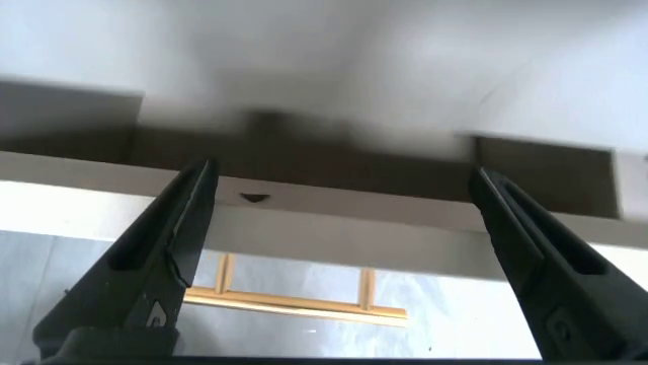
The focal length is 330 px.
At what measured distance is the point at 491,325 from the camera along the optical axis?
0.604 metres

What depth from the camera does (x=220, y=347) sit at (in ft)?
1.868

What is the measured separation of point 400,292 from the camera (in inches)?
24.72

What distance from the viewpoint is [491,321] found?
0.607 metres

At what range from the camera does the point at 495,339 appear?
59.9 centimetres

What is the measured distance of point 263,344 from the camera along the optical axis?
22.61 inches

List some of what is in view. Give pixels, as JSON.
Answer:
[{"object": "brass handle", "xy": [294, 302]}]

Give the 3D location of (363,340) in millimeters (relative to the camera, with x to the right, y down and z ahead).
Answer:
(73, 283, 590)

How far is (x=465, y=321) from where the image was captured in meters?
0.604

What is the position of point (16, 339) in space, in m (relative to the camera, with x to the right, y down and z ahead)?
(-0.519, 0.267, 0.560)

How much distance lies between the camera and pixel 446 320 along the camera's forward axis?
60.2 cm
